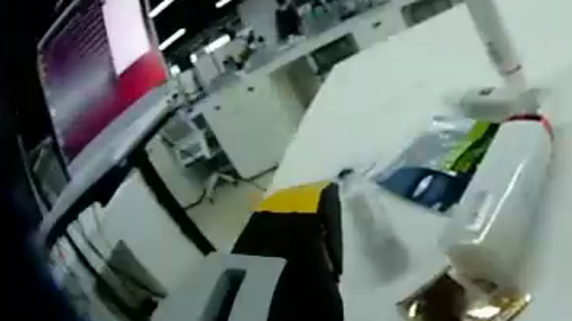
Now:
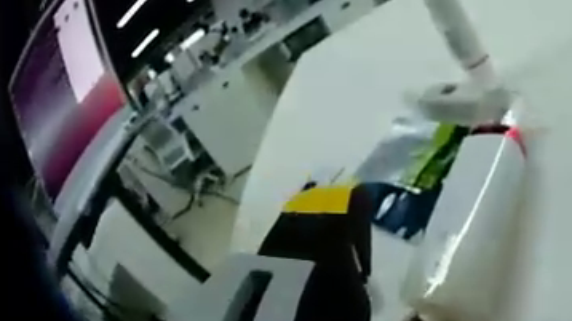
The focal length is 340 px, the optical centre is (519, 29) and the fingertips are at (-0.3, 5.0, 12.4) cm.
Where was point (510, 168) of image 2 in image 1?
[541, 152]
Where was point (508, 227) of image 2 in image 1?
[536, 200]
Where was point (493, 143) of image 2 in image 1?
[529, 129]
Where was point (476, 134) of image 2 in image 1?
[513, 121]
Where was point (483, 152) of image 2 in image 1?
[519, 134]
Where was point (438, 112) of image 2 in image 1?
[475, 111]
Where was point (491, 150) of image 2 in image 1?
[526, 133]
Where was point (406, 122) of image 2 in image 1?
[444, 119]
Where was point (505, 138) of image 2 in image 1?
[539, 125]
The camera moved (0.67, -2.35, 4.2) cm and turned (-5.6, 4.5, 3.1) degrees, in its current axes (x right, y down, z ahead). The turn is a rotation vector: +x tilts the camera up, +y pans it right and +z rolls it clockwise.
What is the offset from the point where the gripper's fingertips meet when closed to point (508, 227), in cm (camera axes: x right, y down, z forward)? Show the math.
Same point in image 1: (536, 200)
Lens distortion: too large to triangulate
Estimated depth ~ 17.5 cm
Right of the camera ~ -0.6 cm
Down from the camera ~ 11.6 cm
From the fingertips = (right, down, depth) - fingertips = (-0.6, 11.6, 17.5) - (-0.3, 5.0, 12.4) = (-0.3, 6.6, 5.1) cm
Would the fingertips close on that exact spot? no
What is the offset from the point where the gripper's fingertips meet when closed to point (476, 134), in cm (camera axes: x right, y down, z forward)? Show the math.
Same point in image 1: (513, 121)
Lens distortion: small
Without the rotation = (513, 121) rotated by (5.6, -4.5, -3.1) degrees = (491, 87)
Disparity in y = 87 - 134 = -47 px
Pixels from centre = 87 - 29 = 58 px
Depth = (focal length * move down - pixels from centre * move ahead) / disparity = (340 * (-2.35) - 58 * 4.2) / (-47) = (-799 - 243.6) / (-47) = -1042.6 / (-47) = 22.2 cm
Right of the camera ~ -2.9 cm
Down from the camera ~ 7.1 cm
From the fingertips = (right, down, depth) - fingertips = (-2.9, 7.1, 22.2) - (-0.3, 5.0, 12.4) = (-2.6, 2.1, 9.8) cm
Would the fingertips close on that exact spot? no
